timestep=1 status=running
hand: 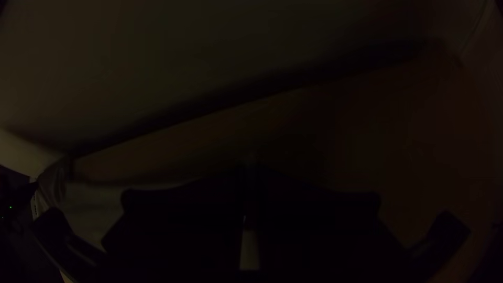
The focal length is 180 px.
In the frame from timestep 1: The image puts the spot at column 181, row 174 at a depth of 16 cm.
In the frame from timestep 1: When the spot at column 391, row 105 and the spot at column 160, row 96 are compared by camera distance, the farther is the spot at column 160, row 96.
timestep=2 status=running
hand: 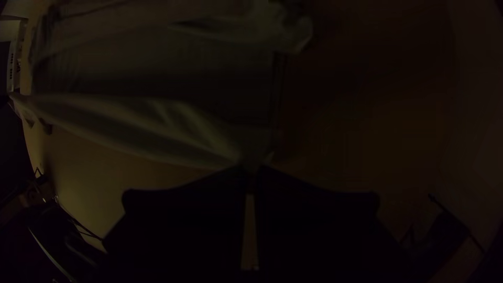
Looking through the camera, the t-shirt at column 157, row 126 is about 14 cm away.
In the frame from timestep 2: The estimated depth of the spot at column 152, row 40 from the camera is 15 cm.
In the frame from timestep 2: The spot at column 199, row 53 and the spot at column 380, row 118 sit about 20 cm from each other.
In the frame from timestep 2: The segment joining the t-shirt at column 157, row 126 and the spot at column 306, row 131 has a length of 14 cm.
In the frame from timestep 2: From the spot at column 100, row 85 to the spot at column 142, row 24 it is 10 cm.
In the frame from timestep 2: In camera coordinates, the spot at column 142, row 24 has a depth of 15 cm.
